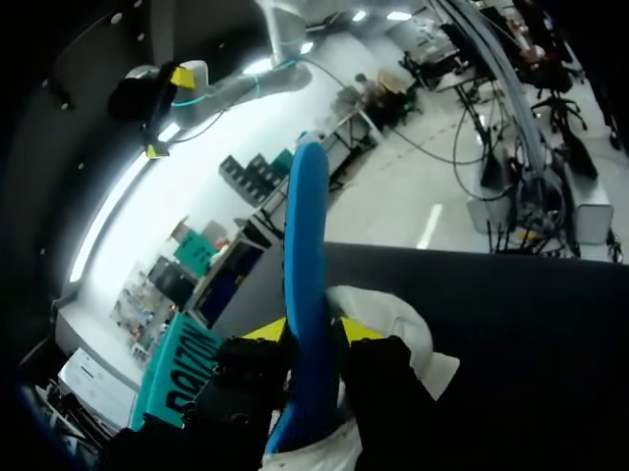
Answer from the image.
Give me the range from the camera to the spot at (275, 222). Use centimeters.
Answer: 317.8 centimeters
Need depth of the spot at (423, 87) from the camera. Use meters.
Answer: 3.636 meters
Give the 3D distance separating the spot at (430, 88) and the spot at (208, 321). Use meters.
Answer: 6.370 meters
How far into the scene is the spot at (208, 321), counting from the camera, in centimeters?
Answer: 229.5 centimeters
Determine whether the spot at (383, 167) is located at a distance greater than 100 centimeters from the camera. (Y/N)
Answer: Y
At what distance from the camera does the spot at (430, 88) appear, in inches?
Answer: 133.7 inches
